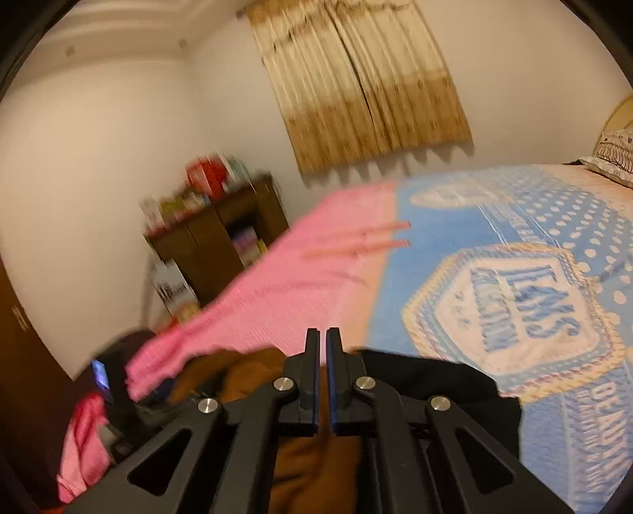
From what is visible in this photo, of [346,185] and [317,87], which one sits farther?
[346,185]

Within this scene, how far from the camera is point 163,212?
155.0 centimetres

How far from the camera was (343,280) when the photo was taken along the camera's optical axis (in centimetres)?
47.3

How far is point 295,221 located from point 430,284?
2189mm

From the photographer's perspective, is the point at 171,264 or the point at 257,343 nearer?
the point at 257,343

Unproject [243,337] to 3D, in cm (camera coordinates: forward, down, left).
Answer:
(41.6, 11.9, 13.5)

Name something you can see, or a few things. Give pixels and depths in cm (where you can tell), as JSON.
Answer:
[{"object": "black garment", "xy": [427, 375]}, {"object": "brown garment", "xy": [254, 375]}, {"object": "blue printed blanket", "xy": [515, 285], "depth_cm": 28.5}]

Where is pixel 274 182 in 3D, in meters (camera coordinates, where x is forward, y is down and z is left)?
(2.289, -0.906, 0.438)

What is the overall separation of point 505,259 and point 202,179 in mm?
2224

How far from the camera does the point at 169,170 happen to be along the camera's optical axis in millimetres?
1780

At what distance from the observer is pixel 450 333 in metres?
0.277

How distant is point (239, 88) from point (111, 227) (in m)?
1.764

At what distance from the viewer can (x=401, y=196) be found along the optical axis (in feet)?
2.829

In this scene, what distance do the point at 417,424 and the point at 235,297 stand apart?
1.812 ft

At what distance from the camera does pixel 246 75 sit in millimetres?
1716

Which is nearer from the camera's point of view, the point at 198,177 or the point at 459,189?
the point at 459,189

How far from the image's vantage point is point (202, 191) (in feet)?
6.008

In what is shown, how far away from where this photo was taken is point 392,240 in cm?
56.7
